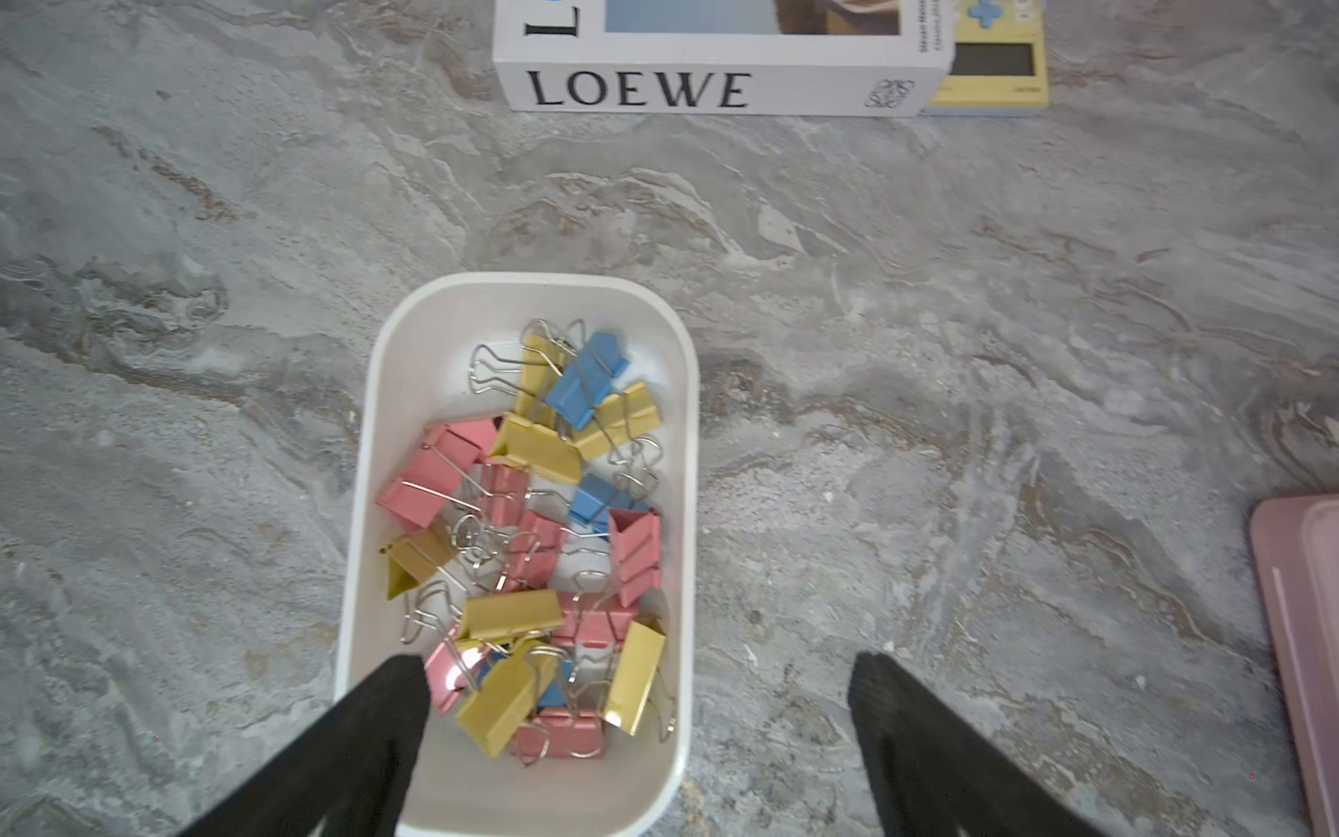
Operator: How long is the blue clip near (x=583, y=388) in reality, in cm?
Robot: 5.4 cm
Operator: Check whether the width of the blue clip near (x=583, y=388) is under 6 cm. True or false?
Robot: true
Operator: At what distance from the camera does the blue clip near (x=583, y=388) appear, in cm?
Robot: 27.6 cm
Operator: how far the yellow clip near (x=593, y=443) from the pink clip near (x=574, y=734)
[cm]
Robot: 14.6 cm
